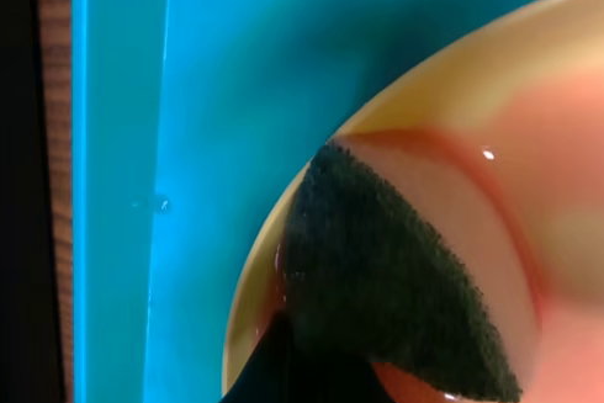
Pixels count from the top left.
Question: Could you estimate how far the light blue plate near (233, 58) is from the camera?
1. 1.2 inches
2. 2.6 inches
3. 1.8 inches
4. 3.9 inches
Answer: 4

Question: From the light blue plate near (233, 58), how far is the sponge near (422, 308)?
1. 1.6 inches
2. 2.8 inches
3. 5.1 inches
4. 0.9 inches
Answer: 2

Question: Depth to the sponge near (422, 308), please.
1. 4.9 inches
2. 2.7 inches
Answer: 2

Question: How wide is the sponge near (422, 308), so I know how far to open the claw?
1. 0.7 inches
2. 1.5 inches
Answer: 2

